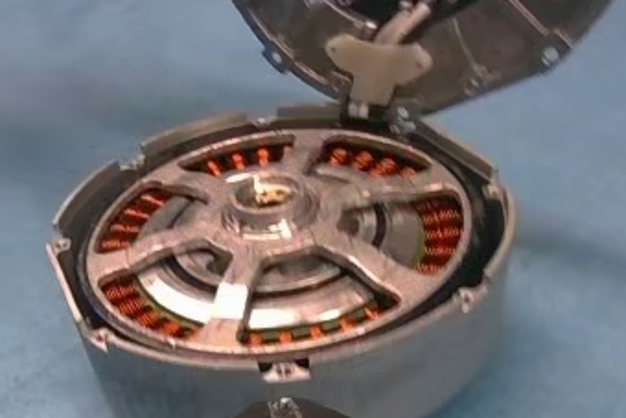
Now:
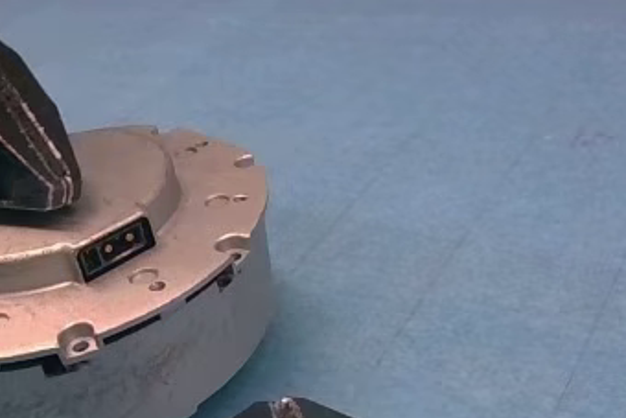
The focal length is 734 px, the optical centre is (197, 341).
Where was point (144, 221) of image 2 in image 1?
moved
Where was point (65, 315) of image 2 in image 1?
moved
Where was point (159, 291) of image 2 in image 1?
moved
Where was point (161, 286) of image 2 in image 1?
moved
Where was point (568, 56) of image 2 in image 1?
out of view
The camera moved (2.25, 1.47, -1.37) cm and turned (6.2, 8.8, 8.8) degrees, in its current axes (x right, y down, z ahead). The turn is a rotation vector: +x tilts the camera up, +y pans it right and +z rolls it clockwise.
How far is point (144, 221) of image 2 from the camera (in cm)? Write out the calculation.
Match in image 1: it moved, so can't triangulate
Estimated depth ≈ 14.9 cm
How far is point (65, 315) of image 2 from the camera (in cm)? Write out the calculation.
Match in image 1: it moved, so can't triangulate
Estimated depth ≈ 13.9 cm
